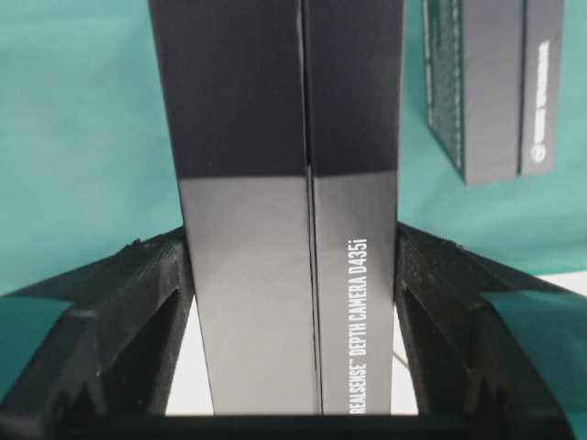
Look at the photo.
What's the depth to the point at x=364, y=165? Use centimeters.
14.2 cm

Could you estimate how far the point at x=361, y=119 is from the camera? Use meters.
0.138 m

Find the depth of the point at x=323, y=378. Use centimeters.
16.8 cm

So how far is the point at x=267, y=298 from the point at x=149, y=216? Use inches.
12.6 in

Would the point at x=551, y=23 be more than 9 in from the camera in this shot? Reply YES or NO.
YES

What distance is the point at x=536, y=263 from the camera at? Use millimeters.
504 mm

